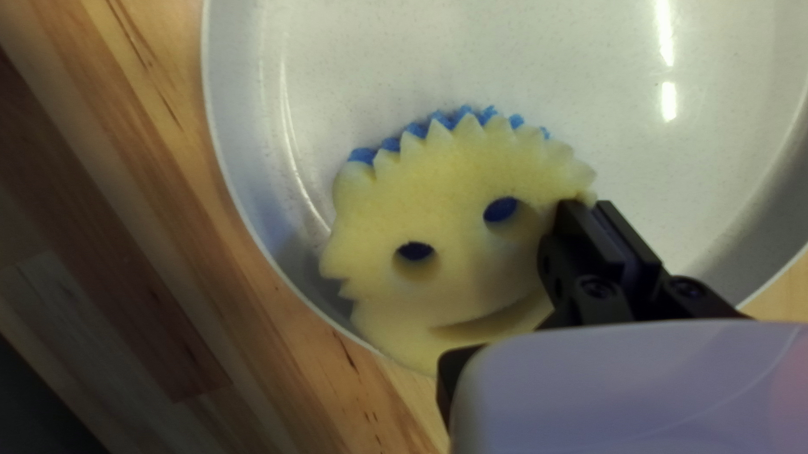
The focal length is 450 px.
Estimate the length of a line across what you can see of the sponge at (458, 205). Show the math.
Actual span ≈ 10.2 cm
Opposite edges: (395, 359), (497, 112)
Apparent span = √((497 − 395)² + (359 − 112)²) = 267 px
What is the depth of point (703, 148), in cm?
19.1
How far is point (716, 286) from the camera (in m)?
0.210
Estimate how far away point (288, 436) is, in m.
0.248
